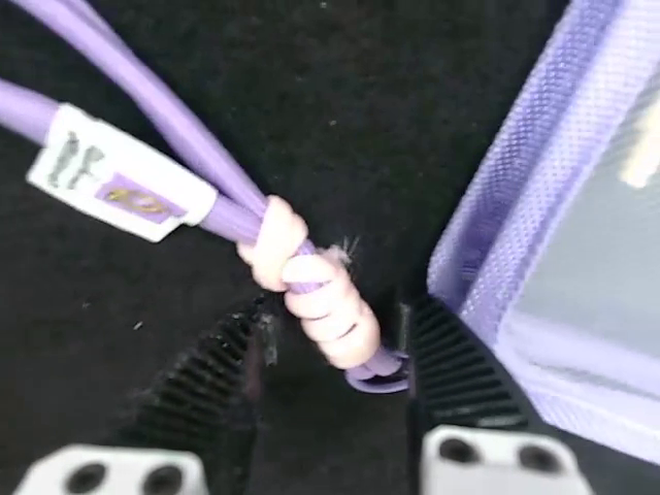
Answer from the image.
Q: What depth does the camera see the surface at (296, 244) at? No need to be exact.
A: Close to 11 centimetres.
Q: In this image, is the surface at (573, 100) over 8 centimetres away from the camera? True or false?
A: True.
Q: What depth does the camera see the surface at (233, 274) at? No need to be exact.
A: Around 12 centimetres.
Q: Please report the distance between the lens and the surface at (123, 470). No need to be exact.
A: Depth: 7 centimetres.
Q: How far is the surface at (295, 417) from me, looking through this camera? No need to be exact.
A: About 15 centimetres.
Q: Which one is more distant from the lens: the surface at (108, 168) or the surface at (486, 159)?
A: The surface at (486, 159), it's more distant.
